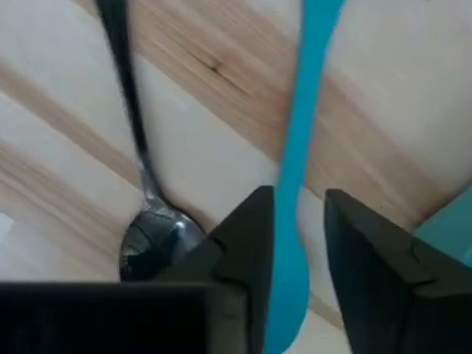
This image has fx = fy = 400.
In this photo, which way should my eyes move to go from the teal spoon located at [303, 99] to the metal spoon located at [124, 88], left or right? Left
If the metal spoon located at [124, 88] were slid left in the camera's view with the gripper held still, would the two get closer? No
